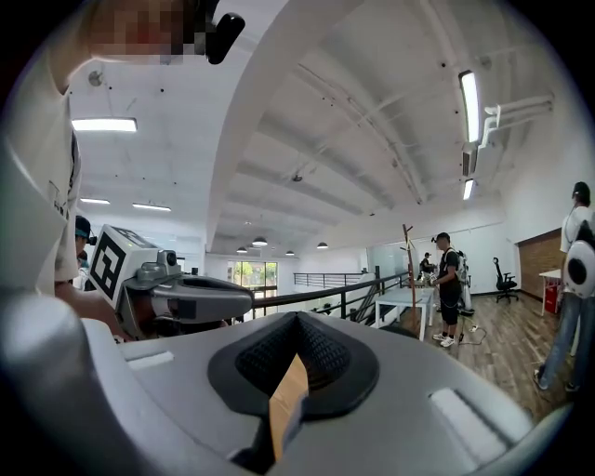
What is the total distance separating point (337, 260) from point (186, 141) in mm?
6910

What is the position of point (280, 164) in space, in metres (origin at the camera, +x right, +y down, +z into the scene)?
(-0.413, -1.748, 3.032)

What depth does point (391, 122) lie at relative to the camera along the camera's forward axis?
65.44 inches

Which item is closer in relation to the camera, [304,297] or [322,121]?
[304,297]

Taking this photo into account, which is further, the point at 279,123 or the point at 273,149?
the point at 273,149

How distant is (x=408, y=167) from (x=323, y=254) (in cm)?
524.3

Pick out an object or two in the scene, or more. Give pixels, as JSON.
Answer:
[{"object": "ceiling tube", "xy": [468, 93]}]

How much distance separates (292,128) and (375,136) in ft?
4.919

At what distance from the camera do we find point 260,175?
3.283 m

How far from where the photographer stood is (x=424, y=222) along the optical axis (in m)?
4.132

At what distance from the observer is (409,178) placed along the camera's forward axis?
2.930m

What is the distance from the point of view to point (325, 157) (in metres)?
2.795

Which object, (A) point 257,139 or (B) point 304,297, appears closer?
(B) point 304,297

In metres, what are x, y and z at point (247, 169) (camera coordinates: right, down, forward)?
(-1.216, -1.682, 3.095)

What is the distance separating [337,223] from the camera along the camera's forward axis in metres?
6.979

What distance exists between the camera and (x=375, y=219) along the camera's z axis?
5.888 meters

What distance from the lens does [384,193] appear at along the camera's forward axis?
4.257m

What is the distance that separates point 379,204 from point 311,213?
279.9 centimetres
